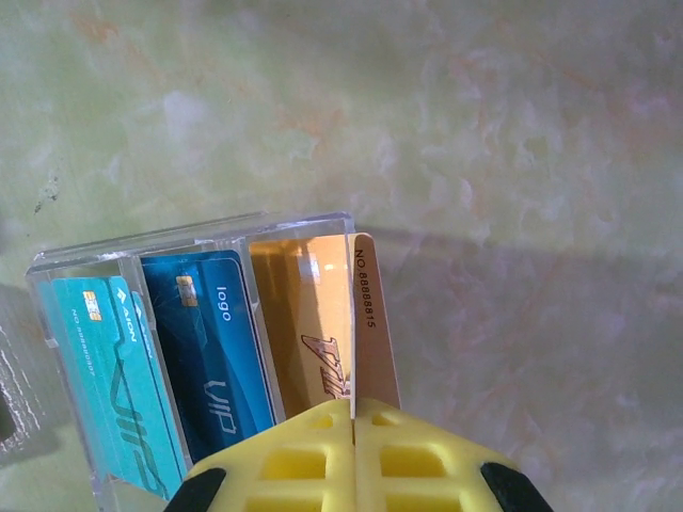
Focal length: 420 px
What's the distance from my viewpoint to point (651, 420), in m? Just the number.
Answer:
0.252
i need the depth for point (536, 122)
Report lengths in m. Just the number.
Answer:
0.207
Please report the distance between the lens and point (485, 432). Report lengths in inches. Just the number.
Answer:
8.9
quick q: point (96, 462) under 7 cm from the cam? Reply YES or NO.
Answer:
NO
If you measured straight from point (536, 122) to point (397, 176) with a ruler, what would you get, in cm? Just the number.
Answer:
7.8
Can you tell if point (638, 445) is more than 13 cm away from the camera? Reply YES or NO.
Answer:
YES
